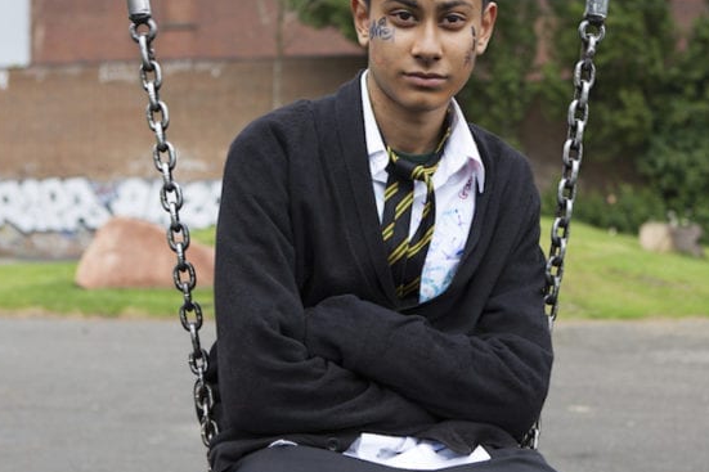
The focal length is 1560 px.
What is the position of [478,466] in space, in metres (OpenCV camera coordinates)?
(0.21, 0.40, 2.68)

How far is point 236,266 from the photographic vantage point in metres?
2.71

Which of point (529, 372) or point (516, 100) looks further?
point (516, 100)

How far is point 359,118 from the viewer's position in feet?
9.39

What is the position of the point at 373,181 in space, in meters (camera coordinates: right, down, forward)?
(0.04, -0.10, 2.84)

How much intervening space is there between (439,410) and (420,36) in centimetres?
68

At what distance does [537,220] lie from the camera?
295cm

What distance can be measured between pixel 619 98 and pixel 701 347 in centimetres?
2140

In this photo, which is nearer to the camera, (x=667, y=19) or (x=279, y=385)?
(x=279, y=385)

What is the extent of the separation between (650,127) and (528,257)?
31.1m

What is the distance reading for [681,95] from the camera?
110ft

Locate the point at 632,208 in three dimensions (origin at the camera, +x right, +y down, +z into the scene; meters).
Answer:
(5.75, -0.56, 32.12)

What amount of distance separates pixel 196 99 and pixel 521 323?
3412 cm

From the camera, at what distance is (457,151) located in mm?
2906

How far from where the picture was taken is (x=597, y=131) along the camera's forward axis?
111 ft

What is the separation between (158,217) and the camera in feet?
117

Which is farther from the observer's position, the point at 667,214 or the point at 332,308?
the point at 667,214

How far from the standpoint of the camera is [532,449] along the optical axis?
2.83m

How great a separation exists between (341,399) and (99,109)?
35.0m

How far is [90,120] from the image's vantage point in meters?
37.1

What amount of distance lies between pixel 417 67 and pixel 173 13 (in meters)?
44.1
